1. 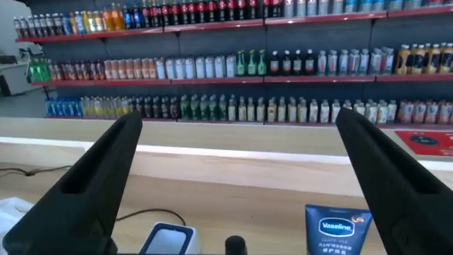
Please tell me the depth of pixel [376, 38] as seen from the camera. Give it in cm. roughly 181 centimeters
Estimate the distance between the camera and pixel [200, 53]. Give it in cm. roughly 217 centimeters
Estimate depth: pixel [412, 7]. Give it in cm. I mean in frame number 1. roughly 160 centimeters
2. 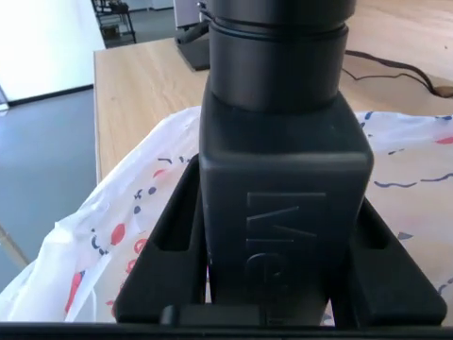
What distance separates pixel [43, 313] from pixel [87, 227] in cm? roughly 4 centimeters
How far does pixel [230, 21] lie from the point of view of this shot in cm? roughly 6 centimeters
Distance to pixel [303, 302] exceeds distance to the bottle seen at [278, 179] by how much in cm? roughly 3 centimeters
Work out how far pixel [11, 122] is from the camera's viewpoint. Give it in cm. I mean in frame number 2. roughly 270 centimeters
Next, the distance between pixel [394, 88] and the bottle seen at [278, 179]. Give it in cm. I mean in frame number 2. roughly 47 centimeters
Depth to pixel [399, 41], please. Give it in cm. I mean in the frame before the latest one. roughly 179 centimeters
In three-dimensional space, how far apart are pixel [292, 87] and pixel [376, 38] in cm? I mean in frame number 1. roughly 66 centimeters
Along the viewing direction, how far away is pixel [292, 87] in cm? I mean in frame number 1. roughly 195 centimeters
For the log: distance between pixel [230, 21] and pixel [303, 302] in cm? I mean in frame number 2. roughly 8 centimeters
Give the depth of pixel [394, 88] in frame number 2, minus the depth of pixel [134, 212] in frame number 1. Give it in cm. -11 centimeters
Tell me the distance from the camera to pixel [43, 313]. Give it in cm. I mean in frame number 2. roughly 11 centimeters
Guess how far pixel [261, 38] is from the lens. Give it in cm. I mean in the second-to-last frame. roughly 199 centimeters
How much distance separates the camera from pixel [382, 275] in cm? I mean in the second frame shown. roughly 7 centimeters
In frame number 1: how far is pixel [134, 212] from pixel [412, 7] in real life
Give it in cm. roughly 196 centimeters
